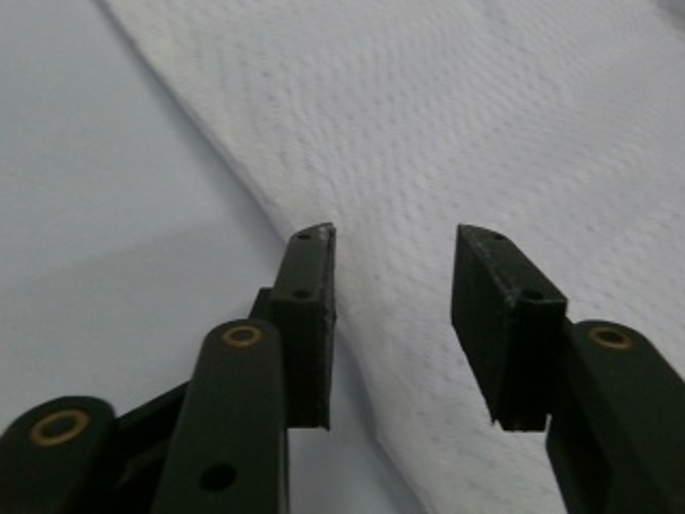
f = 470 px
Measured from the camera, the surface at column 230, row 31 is 5.6 inches away.
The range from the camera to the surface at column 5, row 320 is 3.9 inches.
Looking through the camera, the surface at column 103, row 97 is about 4.8 inches away.
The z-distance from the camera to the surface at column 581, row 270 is 6.3 inches.
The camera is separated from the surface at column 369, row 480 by 4.5 inches.
